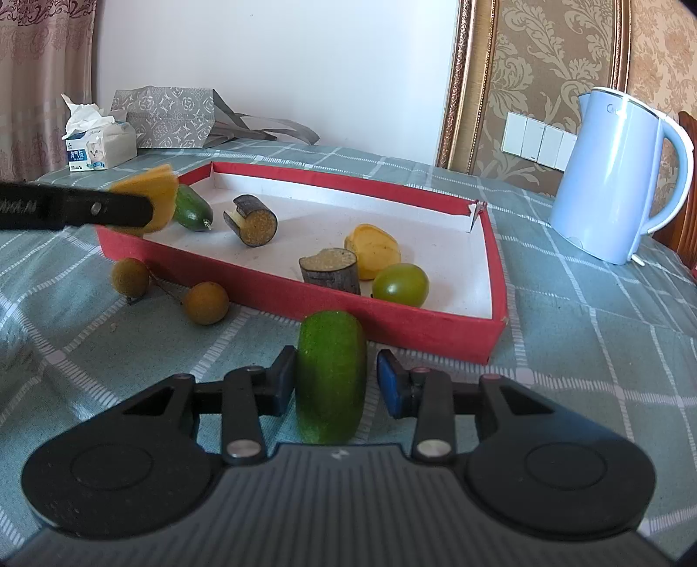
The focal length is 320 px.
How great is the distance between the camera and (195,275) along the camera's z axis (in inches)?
7.84

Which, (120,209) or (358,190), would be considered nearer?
(120,209)

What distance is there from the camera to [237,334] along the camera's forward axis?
0.602 feet

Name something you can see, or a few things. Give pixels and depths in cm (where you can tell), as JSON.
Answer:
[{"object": "grey bag", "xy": [170, 116], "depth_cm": 51.6}, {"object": "blue kettle", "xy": [618, 174]}, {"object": "tissue box", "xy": [100, 145], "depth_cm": 42.7}, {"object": "yellow chunk", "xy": [373, 248], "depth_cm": 23.4}, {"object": "green round fruit", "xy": [401, 284], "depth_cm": 19.0}]

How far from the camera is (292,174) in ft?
1.135

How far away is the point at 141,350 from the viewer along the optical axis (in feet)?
0.533

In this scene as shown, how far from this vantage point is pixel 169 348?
6.59 inches

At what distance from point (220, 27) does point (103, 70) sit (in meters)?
0.581

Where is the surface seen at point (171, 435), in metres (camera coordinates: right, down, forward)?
(-0.035, 0.033, 0.055)

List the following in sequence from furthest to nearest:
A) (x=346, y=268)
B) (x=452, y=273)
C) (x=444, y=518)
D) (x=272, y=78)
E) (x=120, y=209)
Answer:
(x=272, y=78)
(x=452, y=273)
(x=346, y=268)
(x=120, y=209)
(x=444, y=518)

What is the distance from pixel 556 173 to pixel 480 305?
0.569 m

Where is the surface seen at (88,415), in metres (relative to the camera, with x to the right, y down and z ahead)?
(-0.127, 0.071, 0.118)

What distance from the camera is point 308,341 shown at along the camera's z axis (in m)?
0.132

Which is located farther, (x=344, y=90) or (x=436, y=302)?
(x=344, y=90)

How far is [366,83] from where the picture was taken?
674 mm

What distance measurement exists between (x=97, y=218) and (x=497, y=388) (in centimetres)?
15.8

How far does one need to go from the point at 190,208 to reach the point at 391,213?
0.647ft

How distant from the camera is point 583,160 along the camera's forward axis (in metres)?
0.334
